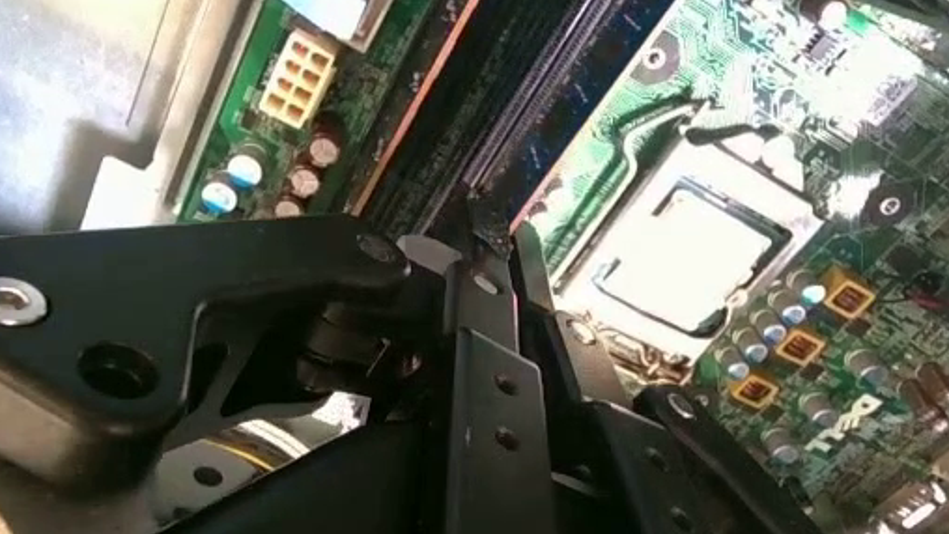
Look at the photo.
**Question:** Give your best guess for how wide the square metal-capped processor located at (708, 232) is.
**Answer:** 55 millimetres

